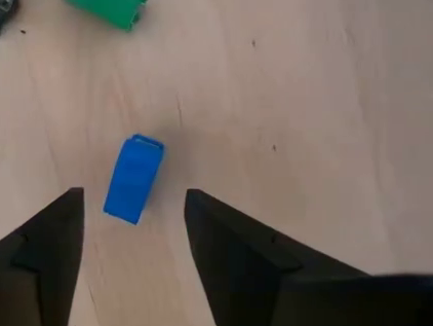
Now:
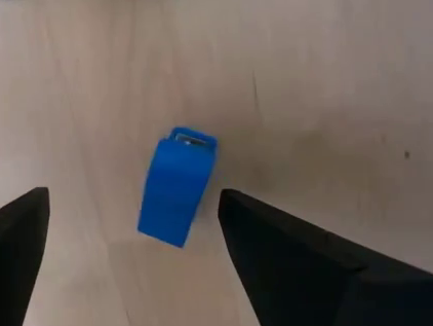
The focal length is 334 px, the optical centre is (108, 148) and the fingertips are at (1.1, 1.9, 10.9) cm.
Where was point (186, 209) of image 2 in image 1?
[141, 193]
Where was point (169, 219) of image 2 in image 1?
[129, 202]
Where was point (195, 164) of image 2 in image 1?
[150, 158]
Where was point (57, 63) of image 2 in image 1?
[35, 89]
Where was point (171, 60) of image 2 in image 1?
[121, 88]
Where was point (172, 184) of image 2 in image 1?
[133, 175]
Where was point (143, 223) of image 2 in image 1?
[108, 206]
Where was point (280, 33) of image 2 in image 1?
[192, 69]
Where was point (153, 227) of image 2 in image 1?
[116, 208]
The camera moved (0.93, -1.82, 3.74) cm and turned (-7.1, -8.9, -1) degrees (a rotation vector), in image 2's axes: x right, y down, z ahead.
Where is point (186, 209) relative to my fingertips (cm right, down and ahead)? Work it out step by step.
Match in image 1: (141, 193)
Lens distortion: small
With the camera's turn undone = (141, 193) rotated by (7.1, 8.9, 1) degrees = (194, 153)
Disparity in y = 153 - 209 = -56 px
Pixels from centre = 153 - 148 = 5 px
Depth = (focal length · move down - pixels from centre · move ahead) / disparity = (334 · (-1.82) - 5 · 3.74) / (-56) = (-607.88 - 18.7) / (-56) = -626.58 / (-56) = 11.2 cm
Right of the camera = (x - centre x) · depth / focal length = (186 - 108) · 11.2 / 334 = 2.6 cm
Down from the camera = (y - centre y) · depth / focal length = (209 - 148) · 11.2 / 334 = 2.0 cm
Offset = (right, down, depth) - fingertips = (2.6, 2.0, 11.2) - (1.1, 1.9, 10.9) = (1.5, 0.1, 0.3) cm
Between the fingers? yes
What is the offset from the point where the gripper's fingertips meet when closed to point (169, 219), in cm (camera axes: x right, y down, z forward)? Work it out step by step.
Match in image 1: (129, 202)
Lens distortion: small
With the camera's turn undone = (129, 202) rotated by (7.1, 8.9, 1) degrees = (181, 162)
Disparity in y = 162 - 219 = -57 px
Pixels from centre = 162 - 148 = 14 px
Depth = (focal length · move down - pixels from centre · move ahead) / disparity = (334 · (-1.82) - 14 · 3.74) / (-57) = (-607.88 - 52.36) / (-57) = -660.24 / (-57) = 11.6 cm
Right of the camera = (x - centre x) · depth / focal length = (169 - 108) · 11.6 / 334 = 2.1 cm
Down from the camera = (y - centre y) · depth / focal length = (219 - 148) · 11.6 / 334 = 2.5 cm
Offset = (right, down, depth) - fingertips = (2.1, 2.5, 11.6) - (1.1, 1.9, 10.9) = (1.0, 0.6, 0.7) cm
Between the fingers? yes
